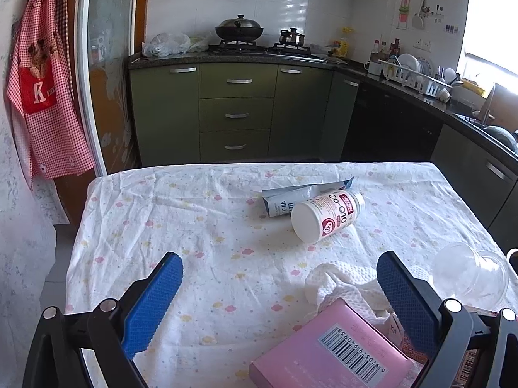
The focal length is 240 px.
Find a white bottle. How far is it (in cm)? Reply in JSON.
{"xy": [320, 216], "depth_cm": 23.6}
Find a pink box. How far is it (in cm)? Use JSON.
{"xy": [335, 371], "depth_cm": 10.5}
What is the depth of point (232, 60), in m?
1.189
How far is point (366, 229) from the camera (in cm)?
28.8
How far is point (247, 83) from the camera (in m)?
1.304
